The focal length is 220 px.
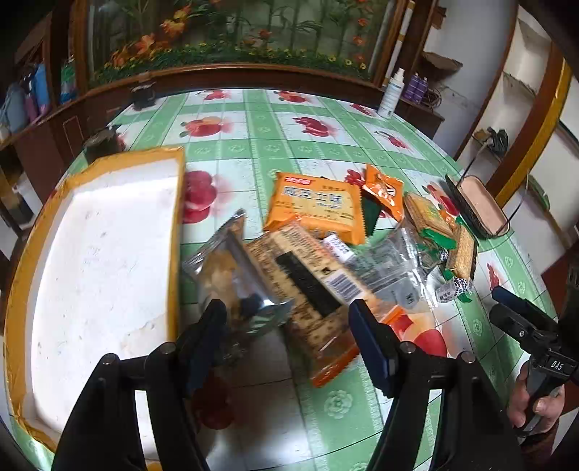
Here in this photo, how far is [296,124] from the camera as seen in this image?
1.251 ft

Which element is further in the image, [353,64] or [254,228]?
[353,64]

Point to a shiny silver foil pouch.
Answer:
(231, 267)

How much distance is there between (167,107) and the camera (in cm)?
38.4

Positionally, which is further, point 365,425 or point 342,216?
point 342,216

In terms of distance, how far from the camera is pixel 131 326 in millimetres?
134

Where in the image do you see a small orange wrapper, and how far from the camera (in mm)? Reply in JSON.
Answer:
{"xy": [384, 188], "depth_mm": 270}

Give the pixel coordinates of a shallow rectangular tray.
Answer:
(169,232)

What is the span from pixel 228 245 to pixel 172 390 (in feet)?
0.32

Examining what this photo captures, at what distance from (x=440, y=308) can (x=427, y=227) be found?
0.09 meters

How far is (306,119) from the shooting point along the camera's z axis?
16.01 inches

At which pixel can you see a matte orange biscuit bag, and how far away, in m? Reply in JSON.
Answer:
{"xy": [318, 206], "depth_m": 0.213}

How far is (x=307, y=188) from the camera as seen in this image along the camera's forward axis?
0.22m

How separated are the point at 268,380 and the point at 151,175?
0.815 ft

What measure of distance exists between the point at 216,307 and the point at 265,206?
0.502 ft

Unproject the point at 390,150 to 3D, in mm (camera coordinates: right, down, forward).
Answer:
(211, -192, 394)

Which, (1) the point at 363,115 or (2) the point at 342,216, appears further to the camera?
(1) the point at 363,115

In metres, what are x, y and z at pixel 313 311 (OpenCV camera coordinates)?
(0.017, 0.045, 0.143)

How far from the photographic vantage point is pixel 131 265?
0.16 meters

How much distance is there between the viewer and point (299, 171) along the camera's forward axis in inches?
11.13

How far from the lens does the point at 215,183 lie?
246mm
